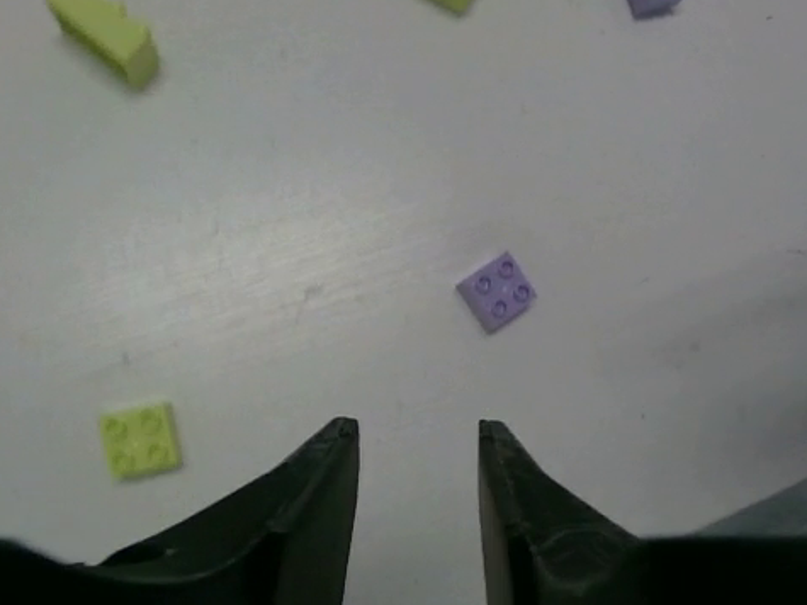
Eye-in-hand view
Question: Rejecting the object shown higher in the frame, which of the yellow-green lego seen at (x=97, y=21) or the lavender brick seen at (x=496, y=291) would be chosen?
Answer: The lavender brick.

Question: Would nudging the camera rightward bring the yellow-green lego seen at (x=97, y=21) closer to the middle of the view?
Answer: No.

Question: Were the lavender brick seen at (x=496, y=291) swapped with the yellow-green lego seen at (x=97, y=21), would the lavender brick seen at (x=496, y=291) move toward the right side of the frame?
Answer: No.

